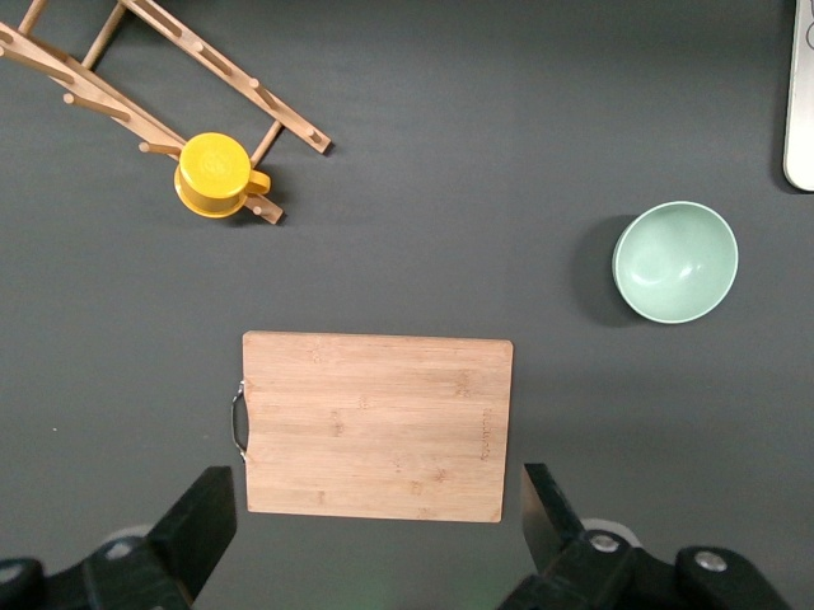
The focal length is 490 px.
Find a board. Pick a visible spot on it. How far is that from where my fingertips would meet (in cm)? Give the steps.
Where the fingertips would meet: at (379, 496), depth ≈ 16.4 cm
Board: at (374, 426), depth ≈ 61.7 cm
Ahead = object depth - fingertip depth = 61.7 - 16.4 = 45.3 cm
Right of the fingertips ≈ -3.5 cm
Down from the fingertips ≈ 8.3 cm
Straight-line distance = √(ahead² + right² + down²) = √(45.3² + (-3.5)² + 8.3²) = 46.2 cm
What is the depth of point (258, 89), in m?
0.477
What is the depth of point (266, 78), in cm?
56.8
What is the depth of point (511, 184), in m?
0.582
